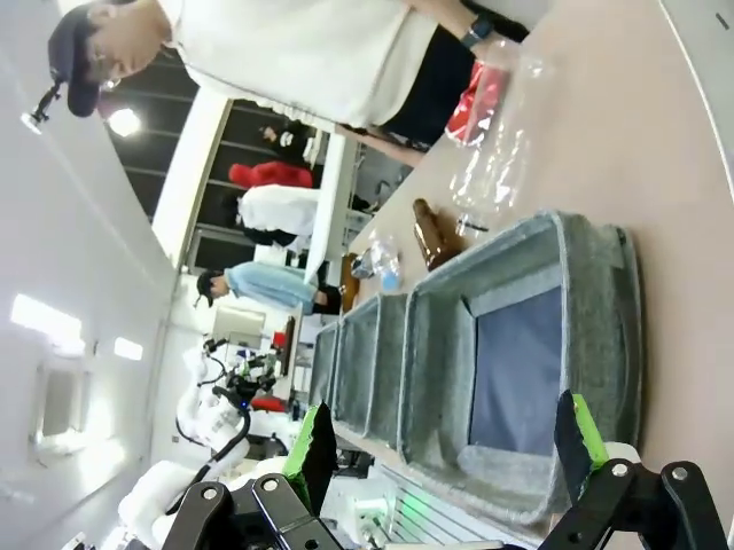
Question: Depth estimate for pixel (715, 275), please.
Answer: About 20.2 centimetres.

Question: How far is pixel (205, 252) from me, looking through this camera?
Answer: About 569.6 centimetres.

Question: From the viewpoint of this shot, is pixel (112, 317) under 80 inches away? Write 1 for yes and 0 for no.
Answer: 0

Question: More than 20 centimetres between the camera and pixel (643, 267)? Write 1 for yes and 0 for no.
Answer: 1

